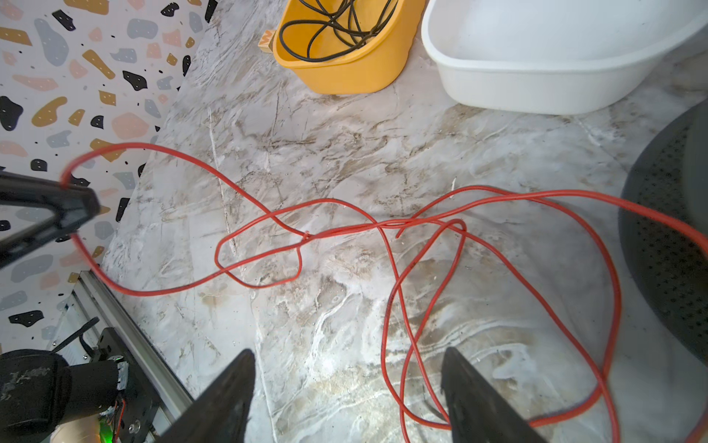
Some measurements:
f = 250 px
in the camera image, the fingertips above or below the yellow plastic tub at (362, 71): Below
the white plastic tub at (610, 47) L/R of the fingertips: Right
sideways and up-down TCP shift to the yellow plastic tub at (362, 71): Right: 0.018 meters / up: 0.099 meters
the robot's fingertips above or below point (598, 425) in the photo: Above
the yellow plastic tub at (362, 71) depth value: 0.253 meters
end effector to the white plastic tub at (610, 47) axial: 0.167 meters
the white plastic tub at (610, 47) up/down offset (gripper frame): Up: 0.112 meters
